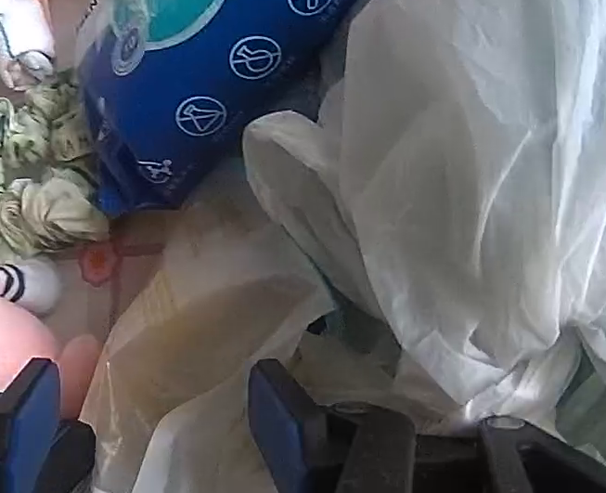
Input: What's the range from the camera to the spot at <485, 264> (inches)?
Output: 4.2
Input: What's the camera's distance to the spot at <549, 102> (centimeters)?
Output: 10.2
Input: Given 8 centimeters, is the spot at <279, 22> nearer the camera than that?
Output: no
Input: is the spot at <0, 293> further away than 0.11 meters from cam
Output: yes
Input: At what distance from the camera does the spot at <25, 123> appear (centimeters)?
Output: 27.1
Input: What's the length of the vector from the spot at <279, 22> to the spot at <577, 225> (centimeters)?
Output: 12.0
